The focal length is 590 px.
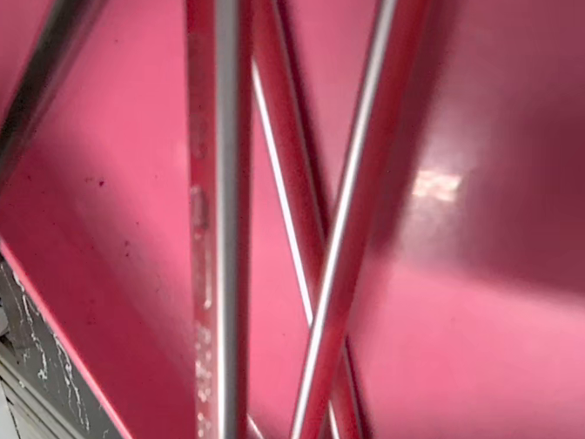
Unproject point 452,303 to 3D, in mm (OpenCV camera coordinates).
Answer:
(28, 14, 110)

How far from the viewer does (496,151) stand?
91 mm

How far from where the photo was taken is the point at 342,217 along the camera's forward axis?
0.105 m

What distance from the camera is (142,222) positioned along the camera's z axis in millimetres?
156

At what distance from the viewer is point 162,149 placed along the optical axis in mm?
139

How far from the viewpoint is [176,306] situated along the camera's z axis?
0.164 m

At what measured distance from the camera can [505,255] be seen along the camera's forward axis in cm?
9.9

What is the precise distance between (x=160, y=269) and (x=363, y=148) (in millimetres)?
83

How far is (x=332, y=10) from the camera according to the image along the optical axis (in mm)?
95

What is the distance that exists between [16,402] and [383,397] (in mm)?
597

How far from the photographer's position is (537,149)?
0.087 metres

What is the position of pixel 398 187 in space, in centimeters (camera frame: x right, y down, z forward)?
(1.8, -0.5, 10.5)

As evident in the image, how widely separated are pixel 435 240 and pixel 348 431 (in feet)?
0.179

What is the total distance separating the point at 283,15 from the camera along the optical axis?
10.0 centimetres

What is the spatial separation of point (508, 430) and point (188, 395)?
0.090 m

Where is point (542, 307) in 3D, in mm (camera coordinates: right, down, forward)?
(40, 13, 100)
